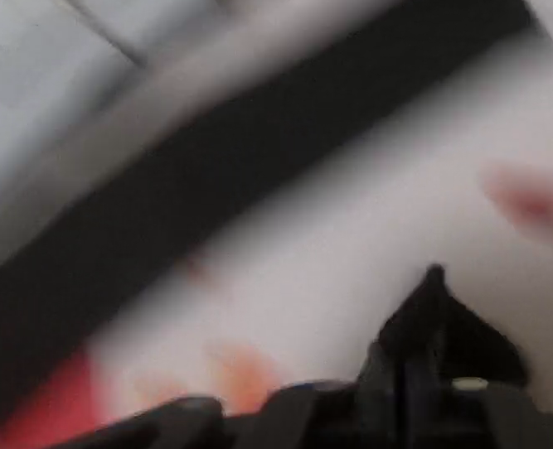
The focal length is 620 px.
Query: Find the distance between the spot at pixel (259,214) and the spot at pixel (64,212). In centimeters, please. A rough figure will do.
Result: 18
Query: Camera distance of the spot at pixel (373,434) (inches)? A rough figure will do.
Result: 4
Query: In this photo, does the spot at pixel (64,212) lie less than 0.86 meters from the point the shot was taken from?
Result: yes
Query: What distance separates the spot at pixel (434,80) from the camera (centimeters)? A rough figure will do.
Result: 29
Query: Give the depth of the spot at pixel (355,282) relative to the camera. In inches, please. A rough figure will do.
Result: 10
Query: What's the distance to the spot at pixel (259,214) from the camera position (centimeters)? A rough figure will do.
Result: 31
